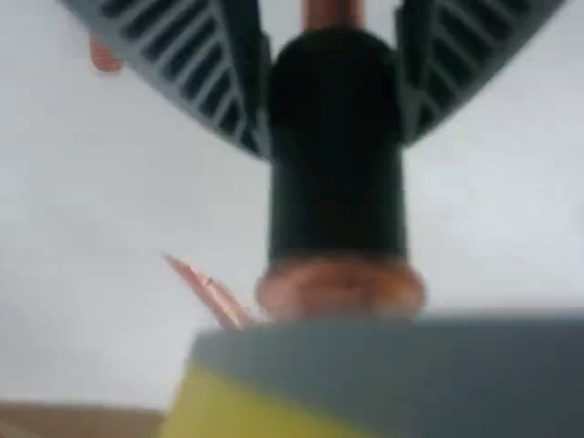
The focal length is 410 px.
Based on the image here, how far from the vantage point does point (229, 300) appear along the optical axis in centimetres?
26.7

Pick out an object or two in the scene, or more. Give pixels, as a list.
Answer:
- black sleeve (337,154)

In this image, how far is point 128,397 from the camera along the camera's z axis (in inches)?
8.98
